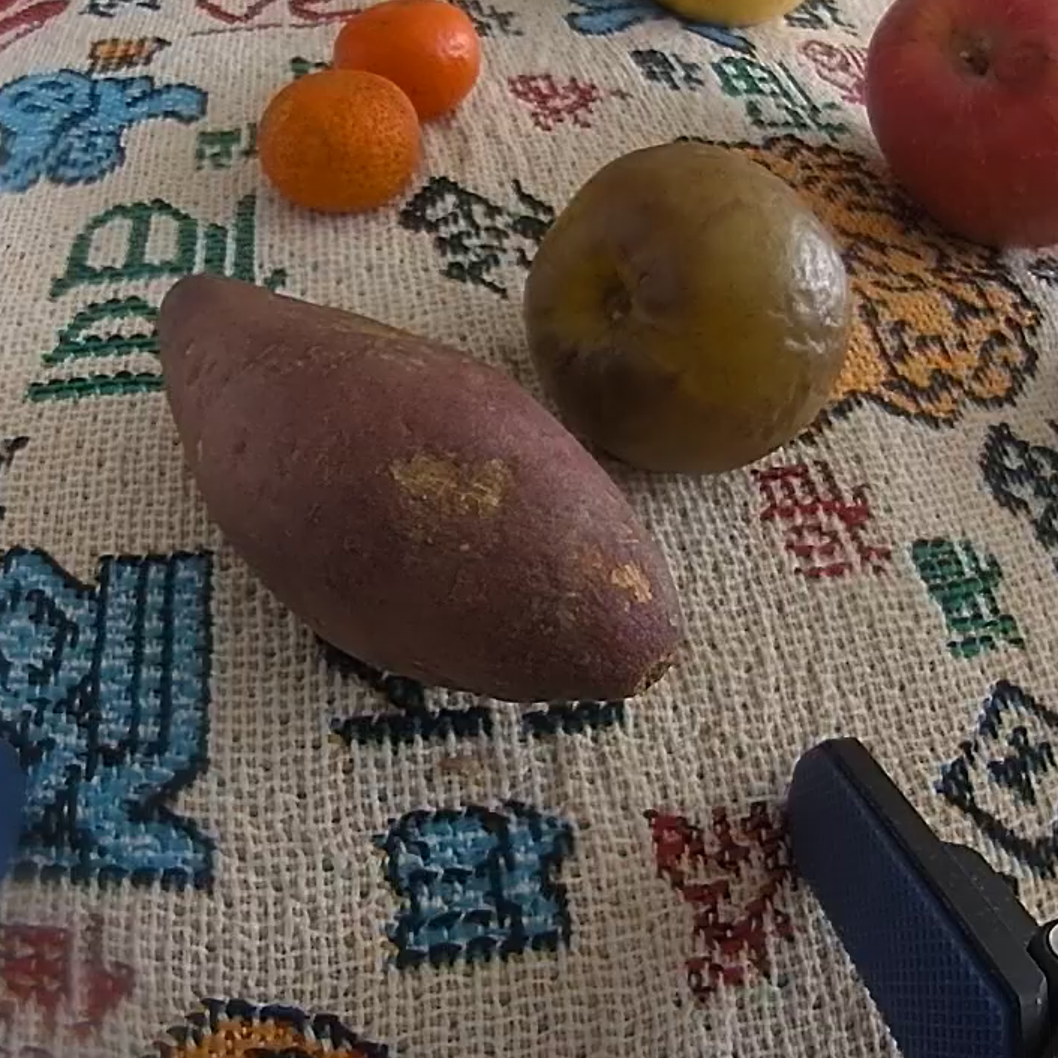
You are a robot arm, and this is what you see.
Input: Assuming grippers parked at each side edge of the image and the closer one picks things up, will the left gripper pick up the red apple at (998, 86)?
Output: no
Input: Picture this frame reflected across its vertical center line. On which side of the red apple, left or right, does the reddish-brown sweet potato land?
Output: right
Input: To shift the view from the green-brown fruit at (691, 301) toward the reddish-brown sweet potato, should the camera pan right or left?
Output: left
Input: If both were identical tools, which would look larger to this wrist camera, the red apple or the reddish-brown sweet potato?
Output: the reddish-brown sweet potato
